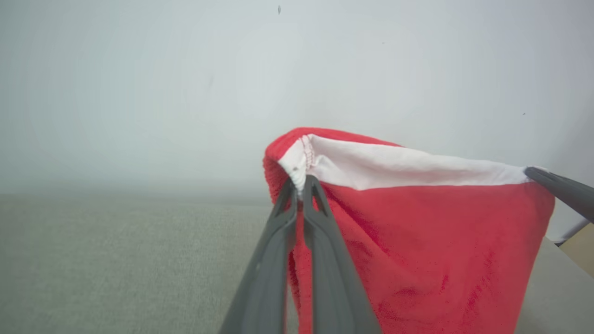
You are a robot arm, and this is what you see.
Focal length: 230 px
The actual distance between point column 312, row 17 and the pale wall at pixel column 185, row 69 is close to 20 cm.
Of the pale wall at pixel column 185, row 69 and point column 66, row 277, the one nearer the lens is point column 66, row 277.
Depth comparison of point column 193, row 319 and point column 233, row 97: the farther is point column 233, row 97.
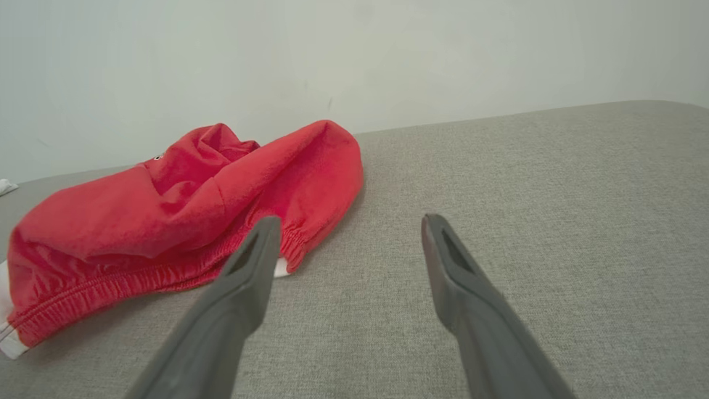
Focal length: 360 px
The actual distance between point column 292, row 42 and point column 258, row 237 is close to 54 cm.
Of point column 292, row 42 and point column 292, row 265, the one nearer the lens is point column 292, row 265.
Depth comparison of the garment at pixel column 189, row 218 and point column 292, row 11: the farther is point column 292, row 11.
